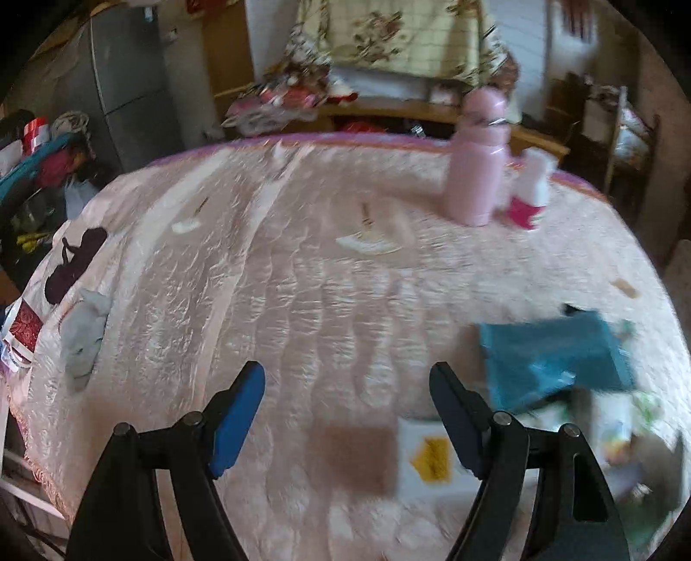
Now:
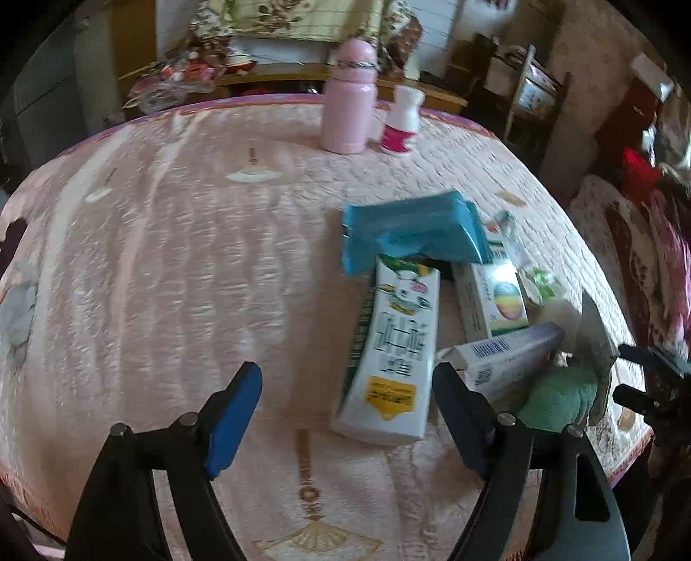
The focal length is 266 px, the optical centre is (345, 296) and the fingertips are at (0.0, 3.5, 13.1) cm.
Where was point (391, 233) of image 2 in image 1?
[537, 361]
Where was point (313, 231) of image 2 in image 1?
[437, 336]
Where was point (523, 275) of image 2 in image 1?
[631, 402]
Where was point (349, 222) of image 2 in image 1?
[489, 342]
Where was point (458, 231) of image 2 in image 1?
[602, 361]
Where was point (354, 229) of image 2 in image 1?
[496, 351]
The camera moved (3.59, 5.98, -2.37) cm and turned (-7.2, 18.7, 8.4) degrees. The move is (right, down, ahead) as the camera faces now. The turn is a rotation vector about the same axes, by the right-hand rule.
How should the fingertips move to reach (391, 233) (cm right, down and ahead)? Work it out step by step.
Match in image 1: (537, 361)
Lens distortion: too large to triangulate
Depth by eye ≈ 20.3 cm
Right of the camera ≈ 3.6 cm
Down from the camera ≈ -5.0 cm
From the fingertips = (right, down, depth) - fingertips = (3.6, -5.0, 20.3) - (0.0, 3.5, 13.1) = (3.6, -8.5, 7.2) cm
Between the fingers? no
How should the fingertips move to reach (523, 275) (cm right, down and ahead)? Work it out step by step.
Match in image 1: (631, 402)
Lens distortion: too large to triangulate
Depth by eye ≈ 21.8 cm
Right of the camera ≈ 17.5 cm
Down from the camera ≈ -2.1 cm
From the fingertips = (right, down, depth) - fingertips = (17.5, -2.1, 21.8) - (0.0, 3.5, 13.1) = (17.5, -5.6, 8.7) cm
Between the fingers? no
